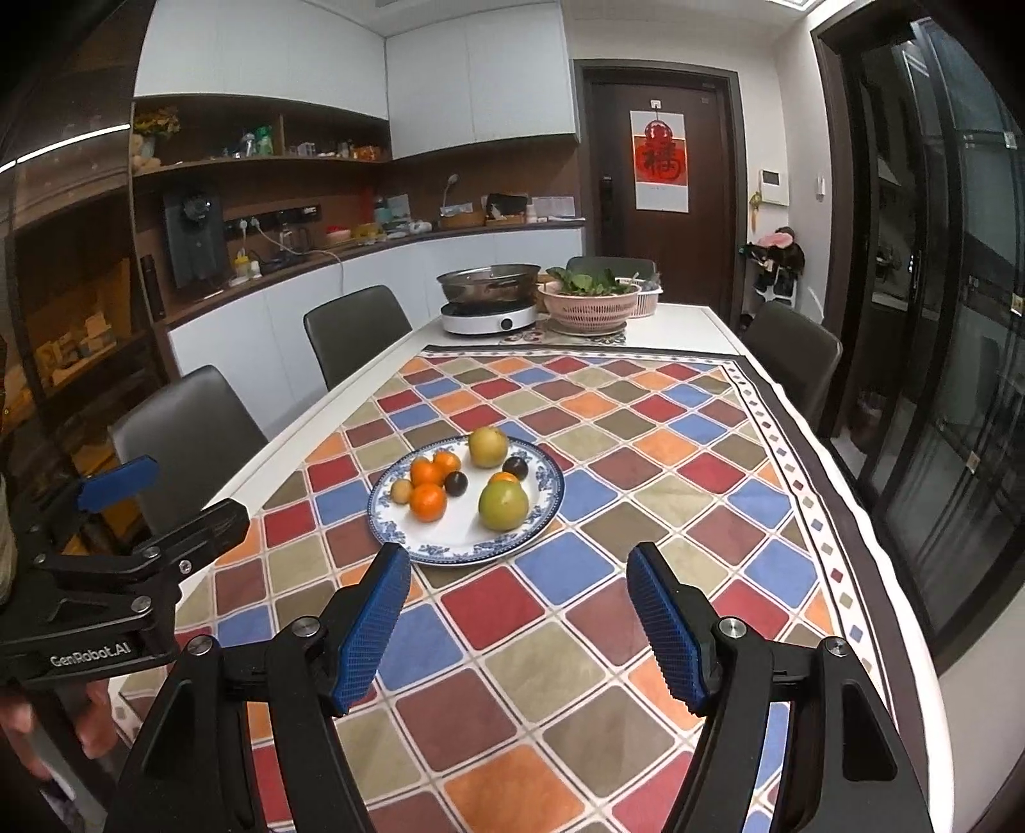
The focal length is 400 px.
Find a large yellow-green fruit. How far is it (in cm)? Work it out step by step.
Pixel: (489, 446)
Opposite edges: (488, 426), (488, 468)
Size in pixels = 468 − 426 = 42 px
True size ≈ 4.9 cm
Depth = focal length × true size ÷ size in pixels = 400 × 4.9 ÷ 42 = 46.7 cm
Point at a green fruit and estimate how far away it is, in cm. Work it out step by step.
Pixel: (503, 504)
Opposite edges: (478, 505), (529, 505)
Size in pixels = 529 − 478 = 51 px
True size ≈ 4.8 cm
Depth = focal length × true size ÷ size in pixels = 400 × 4.8 ÷ 51 = 37.6 cm
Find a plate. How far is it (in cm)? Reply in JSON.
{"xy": [457, 539], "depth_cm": 38.1}
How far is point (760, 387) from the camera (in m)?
0.626
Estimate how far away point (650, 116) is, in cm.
167.7
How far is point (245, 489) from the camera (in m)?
0.474
